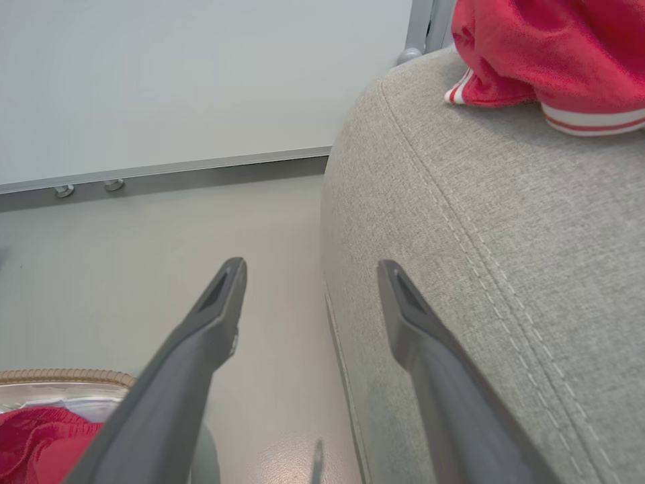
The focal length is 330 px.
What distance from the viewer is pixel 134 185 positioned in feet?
2.192

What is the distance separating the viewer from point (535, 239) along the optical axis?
14.0cm

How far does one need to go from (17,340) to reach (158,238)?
256mm

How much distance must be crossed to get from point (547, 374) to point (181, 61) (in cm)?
54.1

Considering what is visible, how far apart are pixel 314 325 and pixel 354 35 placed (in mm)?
425

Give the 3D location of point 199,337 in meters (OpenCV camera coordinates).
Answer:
(-0.029, 0.023, 0.077)

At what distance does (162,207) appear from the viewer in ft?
2.044

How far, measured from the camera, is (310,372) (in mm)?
429

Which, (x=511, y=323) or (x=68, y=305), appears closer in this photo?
(x=511, y=323)

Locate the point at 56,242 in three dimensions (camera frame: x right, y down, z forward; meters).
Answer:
(-0.495, 0.001, 0.570)

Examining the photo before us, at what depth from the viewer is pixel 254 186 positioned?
2.163 ft

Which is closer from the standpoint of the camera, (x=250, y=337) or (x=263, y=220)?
(x=250, y=337)

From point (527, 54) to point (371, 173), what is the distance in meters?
0.101

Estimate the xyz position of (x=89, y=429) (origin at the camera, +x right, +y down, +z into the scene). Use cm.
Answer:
(-22.2, 17.9, 29.2)

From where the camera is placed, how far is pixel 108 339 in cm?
45.4

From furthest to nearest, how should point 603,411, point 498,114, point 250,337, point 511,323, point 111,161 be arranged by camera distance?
point 111,161
point 250,337
point 498,114
point 511,323
point 603,411

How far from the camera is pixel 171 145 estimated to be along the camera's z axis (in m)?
0.558

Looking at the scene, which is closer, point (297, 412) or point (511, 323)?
point (511, 323)

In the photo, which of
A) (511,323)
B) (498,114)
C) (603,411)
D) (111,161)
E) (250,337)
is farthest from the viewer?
(111,161)

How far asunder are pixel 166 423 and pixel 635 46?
195mm

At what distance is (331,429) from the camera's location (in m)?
0.388

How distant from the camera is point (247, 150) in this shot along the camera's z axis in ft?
1.951

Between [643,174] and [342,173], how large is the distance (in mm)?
171
